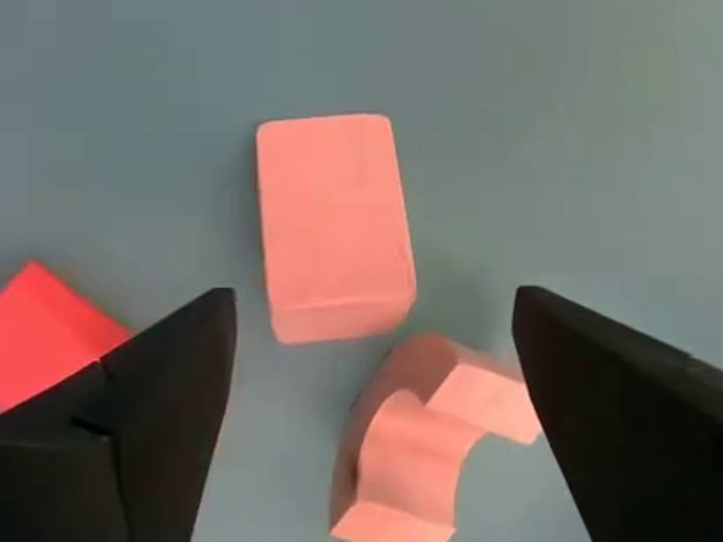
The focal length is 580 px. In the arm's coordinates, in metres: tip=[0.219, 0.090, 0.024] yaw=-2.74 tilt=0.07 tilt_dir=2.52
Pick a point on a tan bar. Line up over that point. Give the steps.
Tan bar: pixel (334, 251)
Going straight down, the gripper lands at: (382, 284)
Gap right in the image ≈ -0.009 m
Gap up in the image ≈ 0.006 m
Image right, in the arm's axes = (cos(yaw), sin(yaw)) = (cos(-2.74), sin(-2.74)) = (-0.920, -0.391)
Image up, in the arm's axes = (-sin(yaw), cos(yaw)) = (0.391, -0.920)
Move = gap right · image right + gap up · image up = -0.009 · (-0.920, -0.391) + 0.006 · (0.391, -0.920) = (0.011, -0.002) m
Target = tip + move = (0.219, 0.090) + (0.011, -0.002) = (0.230, 0.088) m
Length of the move = √(0.011² + (-0.002)²) = 0.011 m
Already lined up (within 0.02 m)? 0.011 < 0.02, so yes
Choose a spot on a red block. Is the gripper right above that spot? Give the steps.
Red block: pixel (18, 336)
Going straight down, the gripper lands at: (382, 284)
Gap right in the image ≈ -0.082 m
Gap up in the image ≈ -0.016 m
Image right, in the arm's axes = (cos(yaw), sin(yaw)) = (cos(-2.74), sin(-2.74)) = (-0.920, -0.391)
Image up, in the arm's axes = (-sin(yaw), cos(yaw)) = (0.391, -0.920)
Move = gap right · image right + gap up · image up = -0.082 · (-0.920, -0.391) + (-0.016) · (0.391, -0.920) = (0.069, 0.047) m
Target = tip + move = (0.219, 0.090) + (0.069, 0.047) = (0.288, 0.137) m
Length of the move = √(0.069² + 0.047²) = 0.083 m
Lined up (within 0.02 m)? 0.083 ≥ 0.02, so no
